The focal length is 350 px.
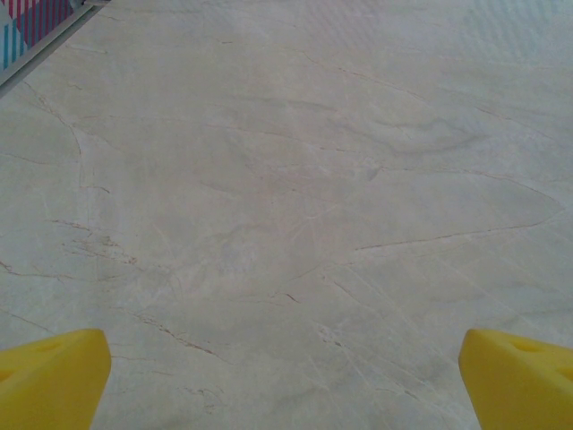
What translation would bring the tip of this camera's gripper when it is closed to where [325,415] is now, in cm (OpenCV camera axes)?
(1.5, 3.7, 3.4)

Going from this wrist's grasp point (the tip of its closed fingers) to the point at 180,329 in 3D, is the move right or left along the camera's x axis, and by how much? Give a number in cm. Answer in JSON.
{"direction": "left", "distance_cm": 4.3}

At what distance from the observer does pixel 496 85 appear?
254 mm

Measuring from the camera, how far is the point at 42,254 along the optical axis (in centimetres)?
16.6

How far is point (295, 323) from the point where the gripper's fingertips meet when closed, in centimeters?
5.6

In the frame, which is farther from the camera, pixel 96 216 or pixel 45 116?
pixel 45 116

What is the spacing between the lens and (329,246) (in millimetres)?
170

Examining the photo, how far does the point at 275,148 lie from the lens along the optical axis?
0.212 m

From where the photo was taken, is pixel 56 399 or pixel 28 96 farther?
pixel 28 96

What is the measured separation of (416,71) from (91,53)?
10.00 inches

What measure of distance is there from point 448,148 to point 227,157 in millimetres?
134

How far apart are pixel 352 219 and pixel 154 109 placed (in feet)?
0.494

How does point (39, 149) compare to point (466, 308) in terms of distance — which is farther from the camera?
point (39, 149)

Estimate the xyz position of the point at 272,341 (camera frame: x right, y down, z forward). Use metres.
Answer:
(-0.004, 0.051, 0.143)

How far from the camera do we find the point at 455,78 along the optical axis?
259 millimetres

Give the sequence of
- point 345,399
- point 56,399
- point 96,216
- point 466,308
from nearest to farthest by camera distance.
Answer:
point 56,399 < point 345,399 < point 466,308 < point 96,216

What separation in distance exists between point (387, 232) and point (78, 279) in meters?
0.148

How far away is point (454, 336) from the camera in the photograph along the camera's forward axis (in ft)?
0.474

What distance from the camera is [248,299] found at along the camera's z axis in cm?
15.4

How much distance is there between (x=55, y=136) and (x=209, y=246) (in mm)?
133

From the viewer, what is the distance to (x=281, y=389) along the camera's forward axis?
0.433 ft

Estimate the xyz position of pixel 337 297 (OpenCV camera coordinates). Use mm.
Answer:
(24, 36, 155)

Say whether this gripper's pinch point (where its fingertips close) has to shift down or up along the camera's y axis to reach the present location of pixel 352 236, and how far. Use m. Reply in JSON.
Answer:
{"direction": "up", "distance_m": 0.025}

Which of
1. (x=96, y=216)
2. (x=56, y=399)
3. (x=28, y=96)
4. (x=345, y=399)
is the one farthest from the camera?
(x=28, y=96)

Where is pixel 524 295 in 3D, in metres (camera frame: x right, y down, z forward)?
(0.109, 0.035, 0.156)

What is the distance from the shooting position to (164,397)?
5.12 inches

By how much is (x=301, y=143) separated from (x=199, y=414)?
0.151 metres
